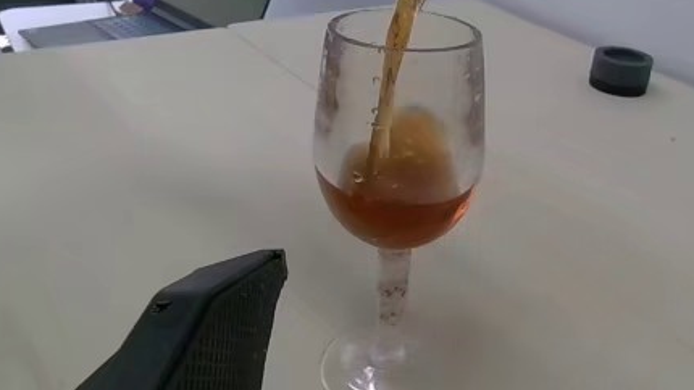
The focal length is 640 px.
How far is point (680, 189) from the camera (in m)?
0.50
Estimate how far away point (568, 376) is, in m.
0.32
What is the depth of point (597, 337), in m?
0.35
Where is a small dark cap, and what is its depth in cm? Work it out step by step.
Location: (620, 68)
Endpoints: (590, 65), (649, 77)
Apparent size = √((649 - 590)² + (77 - 65)²) = 60 px
Actual size ≈ 6.1 cm
Distance = focal length · actual size / apparent size = 640 · 6.1 / 60 = 65.1 cm
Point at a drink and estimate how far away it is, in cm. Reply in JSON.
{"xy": [397, 208], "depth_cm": 23.9}
